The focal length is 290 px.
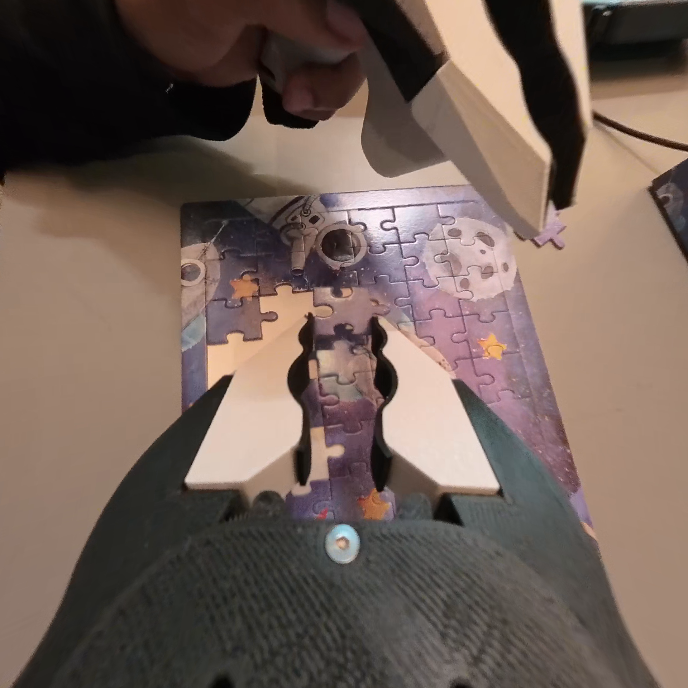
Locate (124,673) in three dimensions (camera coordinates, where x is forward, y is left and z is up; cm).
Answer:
(3.7, 2.8, -4.3)

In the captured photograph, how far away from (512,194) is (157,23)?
0.478ft

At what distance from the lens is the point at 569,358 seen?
0.585 feet

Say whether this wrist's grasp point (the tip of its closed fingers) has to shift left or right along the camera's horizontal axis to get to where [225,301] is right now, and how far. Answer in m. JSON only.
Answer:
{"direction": "left", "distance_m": 0.072}

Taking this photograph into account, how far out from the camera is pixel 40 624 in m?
0.133

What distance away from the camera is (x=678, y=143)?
0.672 ft

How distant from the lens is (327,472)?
0.155 metres

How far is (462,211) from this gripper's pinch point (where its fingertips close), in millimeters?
121

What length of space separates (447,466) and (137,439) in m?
0.161

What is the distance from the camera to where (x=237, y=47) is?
0.129 metres

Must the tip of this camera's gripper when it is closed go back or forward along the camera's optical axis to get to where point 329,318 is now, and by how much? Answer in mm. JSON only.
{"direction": "forward", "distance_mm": 23}

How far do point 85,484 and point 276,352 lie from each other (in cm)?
13.5

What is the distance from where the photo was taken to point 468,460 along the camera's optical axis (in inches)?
2.68

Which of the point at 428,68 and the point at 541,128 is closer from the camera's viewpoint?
the point at 428,68

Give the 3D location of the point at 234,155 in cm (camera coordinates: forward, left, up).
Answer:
(19.9, 7.5, 13.0)

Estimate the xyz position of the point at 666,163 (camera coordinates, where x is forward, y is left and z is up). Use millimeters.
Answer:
(219, -245, 137)

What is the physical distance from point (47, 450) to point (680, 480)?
348mm

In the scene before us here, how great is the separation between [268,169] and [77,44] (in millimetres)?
98

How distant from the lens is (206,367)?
0.541ft

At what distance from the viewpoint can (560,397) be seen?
0.172 metres

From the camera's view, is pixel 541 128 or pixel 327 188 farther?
pixel 327 188

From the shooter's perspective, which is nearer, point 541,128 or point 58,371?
point 541,128

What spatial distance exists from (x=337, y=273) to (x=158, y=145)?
15.4 cm

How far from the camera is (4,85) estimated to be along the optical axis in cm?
14.4

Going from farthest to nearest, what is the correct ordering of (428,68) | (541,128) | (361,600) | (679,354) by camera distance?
1. (679,354)
2. (541,128)
3. (428,68)
4. (361,600)

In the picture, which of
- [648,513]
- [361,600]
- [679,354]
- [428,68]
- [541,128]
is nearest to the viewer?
[361,600]

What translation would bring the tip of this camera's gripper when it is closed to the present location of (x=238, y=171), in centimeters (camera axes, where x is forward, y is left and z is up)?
(4.4, 7.2, 10.3)
